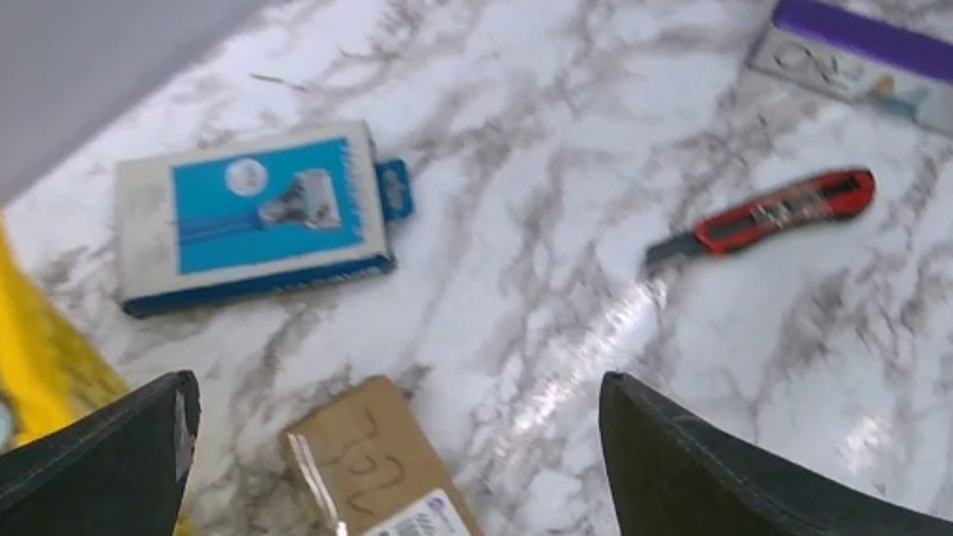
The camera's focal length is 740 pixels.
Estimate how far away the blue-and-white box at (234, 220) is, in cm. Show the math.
Physical size ~ 21.0 cm
Endpoints: (119, 241), (407, 190)
Size in the image = sqrt((407 - 119)**2 + (241 - 190)**2) = 292 px
Distance from the camera = focal length * physical size / size in the image = 740 * 21.0 / 292 = 53.2 cm
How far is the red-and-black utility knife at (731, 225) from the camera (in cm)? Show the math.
Physical size ~ 17.5 cm
Endpoints: (648, 250), (875, 184)
Size in the image = sqrt((875 - 648)**2 + (250 - 184)**2) = 236 px
Distance from the camera = focal length * physical size / size in the image = 740 * 17.5 / 236 = 54.9 cm
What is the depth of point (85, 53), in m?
0.542
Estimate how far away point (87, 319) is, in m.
0.534
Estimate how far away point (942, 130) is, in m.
0.566
